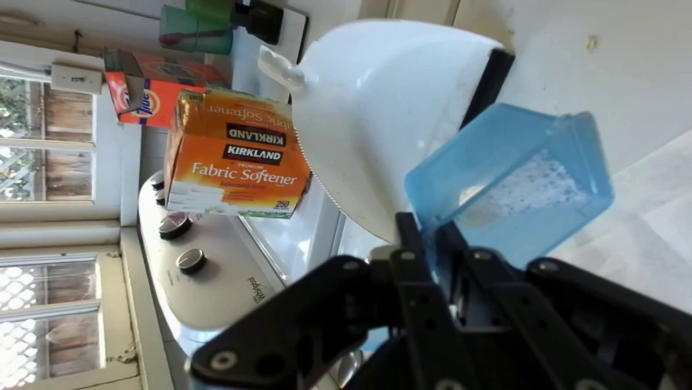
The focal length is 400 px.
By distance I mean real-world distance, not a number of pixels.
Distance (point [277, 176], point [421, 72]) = 257 millimeters
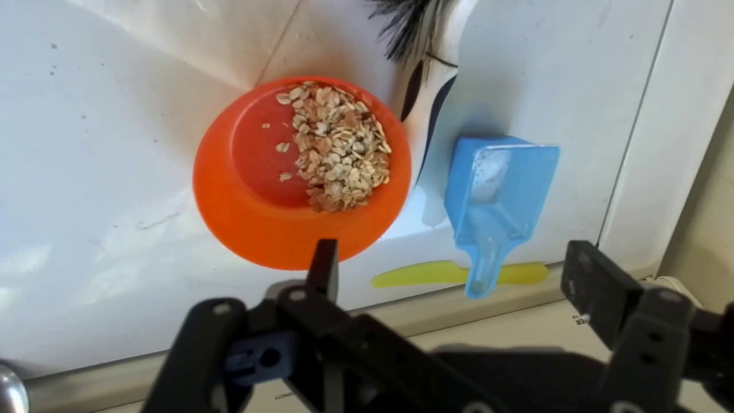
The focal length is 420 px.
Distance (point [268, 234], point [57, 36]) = 149 millimeters
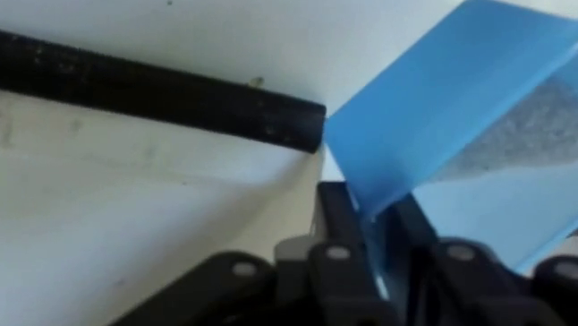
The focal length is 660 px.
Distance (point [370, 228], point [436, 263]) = 35 millimeters
